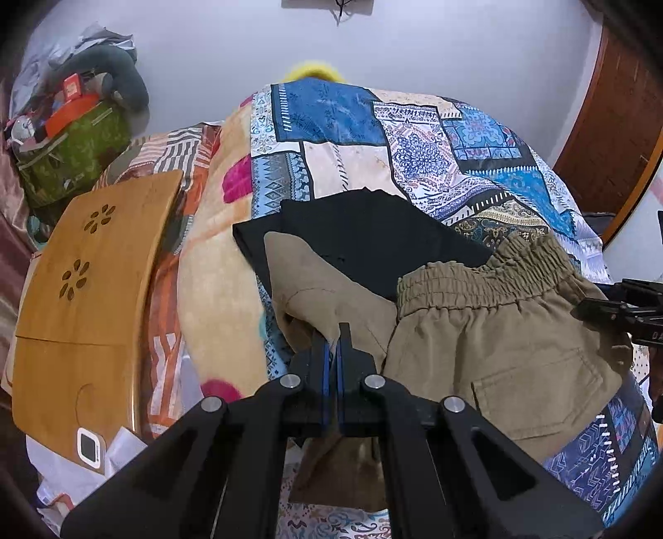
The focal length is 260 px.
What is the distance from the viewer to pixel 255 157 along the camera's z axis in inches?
14.08

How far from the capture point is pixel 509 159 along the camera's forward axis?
1.472 feet

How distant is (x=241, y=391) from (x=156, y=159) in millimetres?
596

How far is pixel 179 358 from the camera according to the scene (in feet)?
0.800

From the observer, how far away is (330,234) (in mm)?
304

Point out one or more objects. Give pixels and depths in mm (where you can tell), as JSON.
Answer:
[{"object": "cluttered green bag", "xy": [71, 154]}, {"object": "wooden door", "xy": [613, 125]}, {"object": "patchwork bedcover", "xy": [435, 137], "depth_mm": 475}, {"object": "black folded garment", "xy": [373, 241], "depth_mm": 312}, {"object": "wooden lap table", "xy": [91, 290]}]

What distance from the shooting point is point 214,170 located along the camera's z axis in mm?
424

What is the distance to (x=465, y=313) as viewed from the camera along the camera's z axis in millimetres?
161

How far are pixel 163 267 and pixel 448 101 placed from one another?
708mm

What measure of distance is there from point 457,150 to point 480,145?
0.214 ft

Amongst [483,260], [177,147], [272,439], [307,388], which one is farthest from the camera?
[177,147]

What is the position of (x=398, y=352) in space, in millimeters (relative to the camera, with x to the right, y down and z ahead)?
(38, 50, 141)

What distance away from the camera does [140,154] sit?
48.6cm

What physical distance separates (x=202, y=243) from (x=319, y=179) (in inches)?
7.56

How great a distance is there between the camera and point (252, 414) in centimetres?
6.0

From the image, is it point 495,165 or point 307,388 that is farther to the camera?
point 495,165

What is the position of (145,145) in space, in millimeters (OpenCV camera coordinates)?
(-533, -348, 514)
